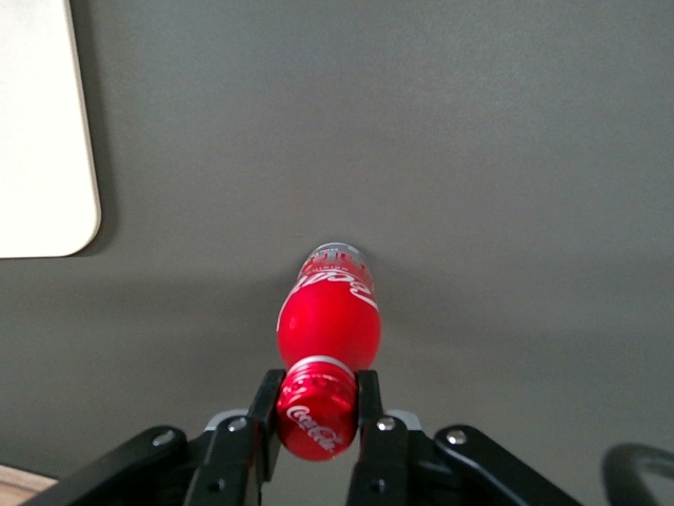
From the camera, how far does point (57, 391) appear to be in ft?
1.06

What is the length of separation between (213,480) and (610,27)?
337 millimetres

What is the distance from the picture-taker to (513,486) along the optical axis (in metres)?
0.08

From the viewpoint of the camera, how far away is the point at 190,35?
0.27 meters

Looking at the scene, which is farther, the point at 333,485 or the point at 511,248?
the point at 333,485

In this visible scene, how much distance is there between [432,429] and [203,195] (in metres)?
0.25

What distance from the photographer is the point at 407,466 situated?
9.0 cm

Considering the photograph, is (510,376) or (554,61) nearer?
(554,61)

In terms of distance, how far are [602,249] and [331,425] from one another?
0.26 metres

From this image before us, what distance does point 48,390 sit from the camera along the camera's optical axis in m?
0.32

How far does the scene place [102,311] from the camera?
309 millimetres

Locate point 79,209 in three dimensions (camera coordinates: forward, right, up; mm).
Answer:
(292, -191, 32)

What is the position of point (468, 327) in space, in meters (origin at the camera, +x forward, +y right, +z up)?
(0.306, 0.095, -0.056)

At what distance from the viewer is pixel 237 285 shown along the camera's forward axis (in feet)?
0.99

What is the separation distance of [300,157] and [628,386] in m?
0.31

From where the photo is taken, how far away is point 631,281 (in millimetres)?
298

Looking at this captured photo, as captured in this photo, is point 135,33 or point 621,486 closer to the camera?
point 135,33

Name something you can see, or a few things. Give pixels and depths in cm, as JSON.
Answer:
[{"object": "bottle", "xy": [326, 316], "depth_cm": 17.0}]
